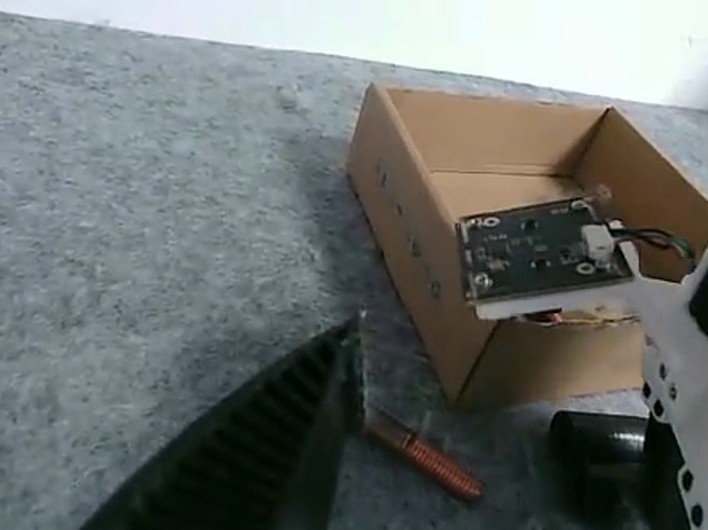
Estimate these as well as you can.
When the box at (408, 207) and the bolt at (424, 456) are compared by camera distance, the farther is the box.
Of point (609, 195) and the black sleeve at (602, 450), the one nearer the lens is the black sleeve at (602, 450).
The distance between the lens and point (241, 265) is 303 mm.
Going straight from the box at (408, 207) to the bolt at (424, 456) covers 105 mm.
Depth comparison of point (53, 365) and point (641, 196): the farther is point (641, 196).
The photo places point (459, 472) at a depth of 240 mm.
